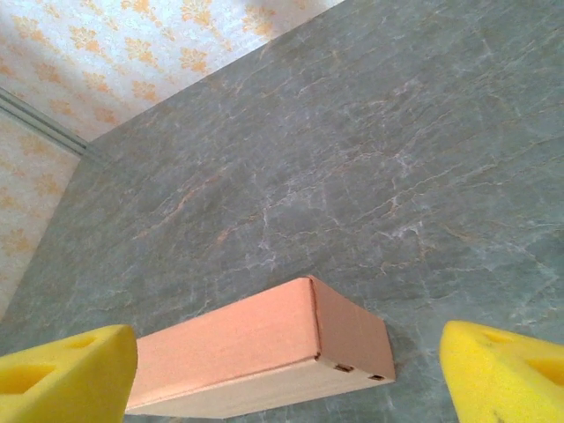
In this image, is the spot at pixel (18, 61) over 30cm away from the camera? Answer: Yes
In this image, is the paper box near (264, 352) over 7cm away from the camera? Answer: Yes
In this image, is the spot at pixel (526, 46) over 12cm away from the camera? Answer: Yes
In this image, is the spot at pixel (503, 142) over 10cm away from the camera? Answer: Yes
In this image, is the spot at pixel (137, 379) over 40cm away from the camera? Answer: No
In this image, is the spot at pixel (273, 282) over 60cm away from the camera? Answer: No
